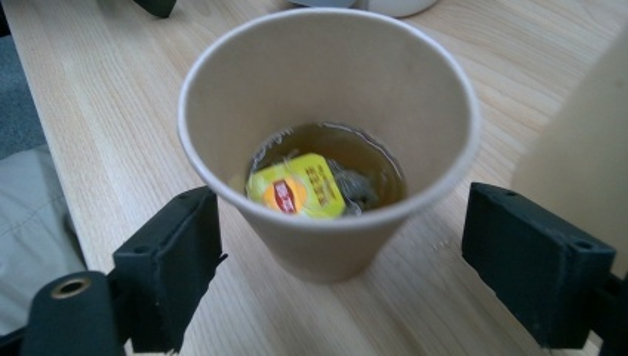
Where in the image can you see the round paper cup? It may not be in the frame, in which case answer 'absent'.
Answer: x=326, y=149
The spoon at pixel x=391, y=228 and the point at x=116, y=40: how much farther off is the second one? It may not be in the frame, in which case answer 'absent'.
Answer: absent
